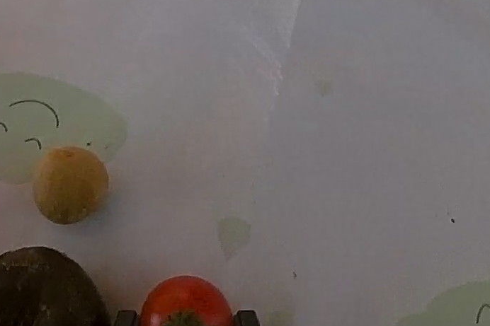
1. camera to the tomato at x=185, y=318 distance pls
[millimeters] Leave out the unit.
102
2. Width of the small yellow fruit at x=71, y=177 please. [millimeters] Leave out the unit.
24
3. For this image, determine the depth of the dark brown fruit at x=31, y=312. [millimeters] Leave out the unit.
108
